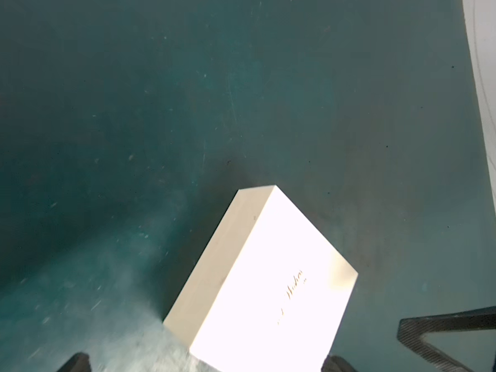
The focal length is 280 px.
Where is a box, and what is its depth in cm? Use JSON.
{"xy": [256, 313], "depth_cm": 14.6}
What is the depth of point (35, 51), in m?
0.130
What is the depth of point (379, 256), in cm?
25.9
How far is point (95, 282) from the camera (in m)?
0.141
